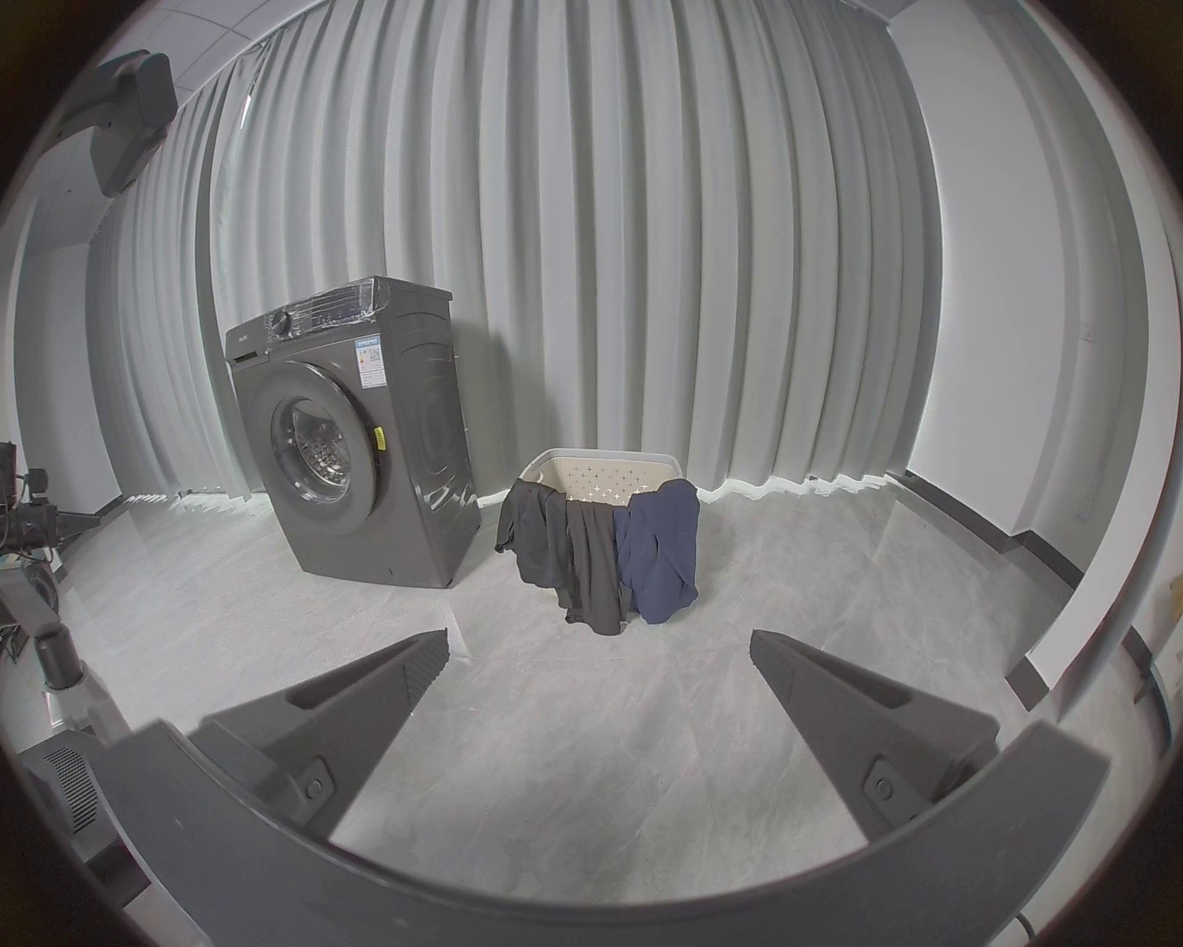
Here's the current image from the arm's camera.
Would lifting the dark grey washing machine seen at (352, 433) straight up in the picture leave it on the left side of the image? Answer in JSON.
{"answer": "yes"}

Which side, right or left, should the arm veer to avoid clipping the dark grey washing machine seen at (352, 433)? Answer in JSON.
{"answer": "right"}

